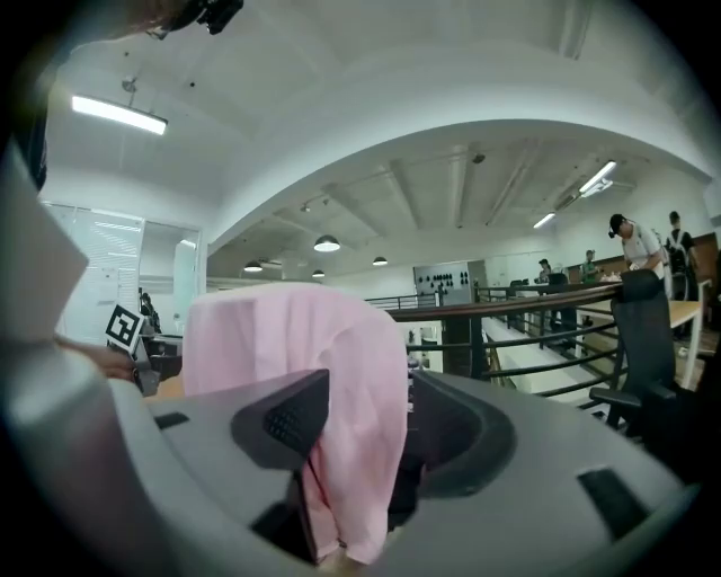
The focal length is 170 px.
The camera's distance to the surface at <417, 150> comes out to 1.09m.
The camera's distance to the surface at <302, 139> comes out to 1.42m.
The camera's distance to the surface at <316, 214> comes out to 4.85m.
The camera's distance to the surface at <251, 153> comes out to 1.92m.
The camera's distance to the surface at <381, 170> comes out to 3.33m.
The camera's distance to the surface at <411, 239> comes out to 6.68m.
The distance separating the surface at <411, 239> and the surface at <381, 170> is roughly 3.73m.
